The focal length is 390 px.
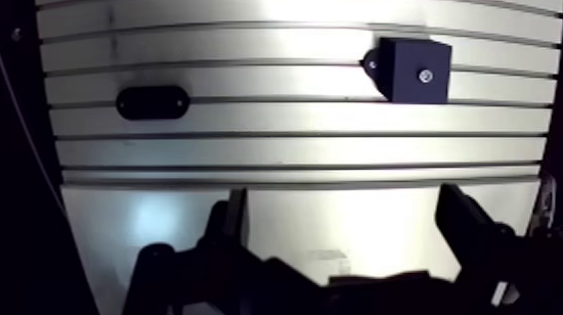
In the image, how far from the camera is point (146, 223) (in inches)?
22.62

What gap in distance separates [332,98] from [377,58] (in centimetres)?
8.2

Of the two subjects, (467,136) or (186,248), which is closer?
(467,136)

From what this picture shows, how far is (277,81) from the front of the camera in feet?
1.68

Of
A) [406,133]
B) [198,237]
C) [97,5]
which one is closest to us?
[97,5]

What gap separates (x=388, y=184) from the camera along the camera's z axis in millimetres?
571

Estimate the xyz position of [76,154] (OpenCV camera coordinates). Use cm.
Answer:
(-31.3, -0.3, 54.3)

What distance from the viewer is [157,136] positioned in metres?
0.54

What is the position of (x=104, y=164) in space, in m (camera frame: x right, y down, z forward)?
(-0.265, 0.011, 0.549)

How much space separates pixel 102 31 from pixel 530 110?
2.139 ft

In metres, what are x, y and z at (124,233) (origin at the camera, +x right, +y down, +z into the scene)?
(-0.249, 0.122, 0.581)

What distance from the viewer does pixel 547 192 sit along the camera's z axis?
57.7 cm

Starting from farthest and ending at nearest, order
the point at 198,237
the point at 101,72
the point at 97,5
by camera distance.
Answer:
1. the point at 198,237
2. the point at 101,72
3. the point at 97,5

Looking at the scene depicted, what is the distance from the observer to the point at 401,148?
55.3cm

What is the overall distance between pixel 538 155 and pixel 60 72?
77.1 centimetres

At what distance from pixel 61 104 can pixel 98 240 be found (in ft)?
0.75

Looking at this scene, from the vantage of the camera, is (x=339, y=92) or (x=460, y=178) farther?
(x=460, y=178)

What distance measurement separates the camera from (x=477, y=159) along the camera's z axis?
1.845 ft

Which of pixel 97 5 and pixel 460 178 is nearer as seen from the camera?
pixel 97 5

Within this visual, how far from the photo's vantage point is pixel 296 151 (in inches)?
21.65

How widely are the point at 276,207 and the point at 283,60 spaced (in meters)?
0.21

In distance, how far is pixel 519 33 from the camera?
0.49 metres
